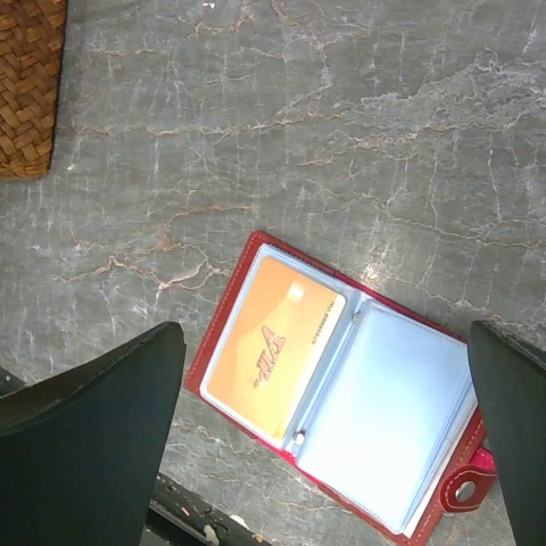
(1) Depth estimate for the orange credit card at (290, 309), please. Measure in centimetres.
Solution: about 26.2 cm
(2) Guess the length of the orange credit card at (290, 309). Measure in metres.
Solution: about 0.085 m
